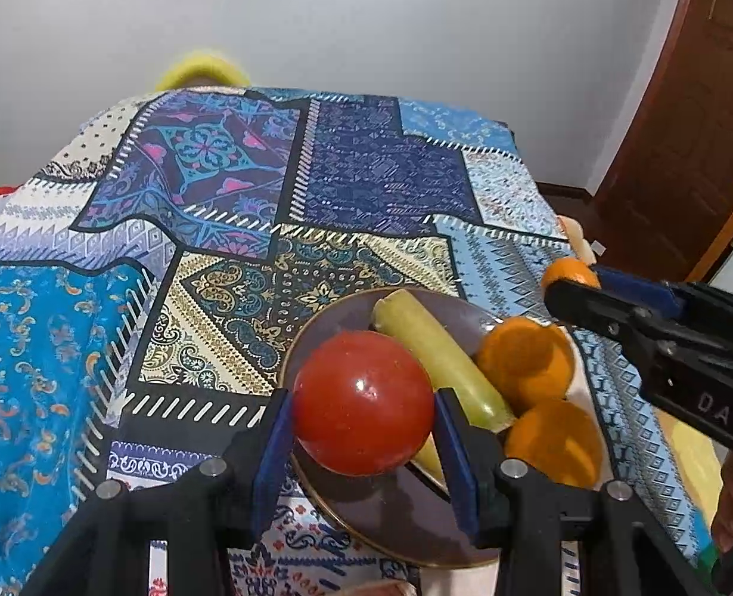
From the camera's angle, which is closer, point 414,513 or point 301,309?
point 414,513

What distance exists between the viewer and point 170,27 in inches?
29.98

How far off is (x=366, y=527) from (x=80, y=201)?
351mm

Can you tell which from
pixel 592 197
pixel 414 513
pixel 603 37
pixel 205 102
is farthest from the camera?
pixel 592 197

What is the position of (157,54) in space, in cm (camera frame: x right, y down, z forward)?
(-64.2, -75.3, 80.8)

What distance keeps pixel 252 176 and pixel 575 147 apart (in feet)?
6.426

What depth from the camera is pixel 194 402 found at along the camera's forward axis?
0.189 m

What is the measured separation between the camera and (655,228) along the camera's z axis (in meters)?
1.508

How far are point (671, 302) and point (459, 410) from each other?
0.121m

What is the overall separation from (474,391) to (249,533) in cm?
15.8

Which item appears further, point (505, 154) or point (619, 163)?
point (619, 163)

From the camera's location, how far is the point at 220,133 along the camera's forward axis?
1.193ft

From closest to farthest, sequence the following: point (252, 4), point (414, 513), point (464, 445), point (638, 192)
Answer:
point (464, 445)
point (414, 513)
point (252, 4)
point (638, 192)

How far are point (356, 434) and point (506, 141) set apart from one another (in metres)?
0.526

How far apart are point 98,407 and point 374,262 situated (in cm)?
24.2

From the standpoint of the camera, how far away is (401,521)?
0.161 meters

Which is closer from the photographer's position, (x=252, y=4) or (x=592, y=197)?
(x=252, y=4)

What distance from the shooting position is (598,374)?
26.6cm

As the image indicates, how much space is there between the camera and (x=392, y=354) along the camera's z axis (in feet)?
0.384

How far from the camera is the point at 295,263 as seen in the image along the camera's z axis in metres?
0.296

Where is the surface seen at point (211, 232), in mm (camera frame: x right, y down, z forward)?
(-131, -56, 288)

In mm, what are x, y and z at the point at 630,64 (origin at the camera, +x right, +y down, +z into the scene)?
(1419, -1265, 1282)

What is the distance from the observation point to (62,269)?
206 mm
